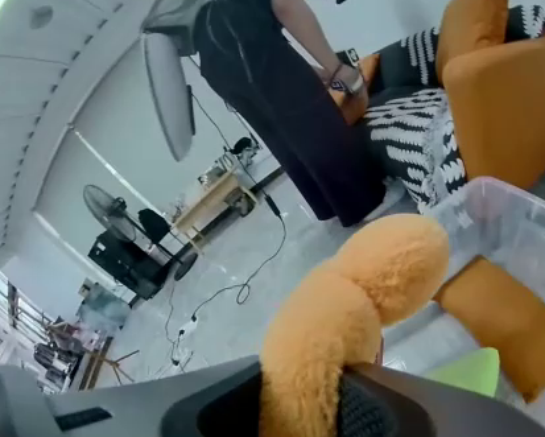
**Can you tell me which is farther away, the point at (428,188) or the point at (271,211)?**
Between the point at (271,211) and the point at (428,188), the one that lies farther from the camera is the point at (271,211).

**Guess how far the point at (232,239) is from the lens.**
Along the camera's viewing axis, the point at (232,239) is 1.93 m out.

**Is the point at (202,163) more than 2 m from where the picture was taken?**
yes

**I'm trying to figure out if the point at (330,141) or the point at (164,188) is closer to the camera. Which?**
Looking at the point at (330,141) and the point at (164,188), what sits nearer the lens is the point at (330,141).

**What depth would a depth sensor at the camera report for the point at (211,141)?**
Relative to the camera, the point at (211,141) sits at a depth of 2.55 m.

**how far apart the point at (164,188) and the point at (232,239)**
Taking depth into account, the point at (164,188) and the point at (232,239) are 1.53 m apart.

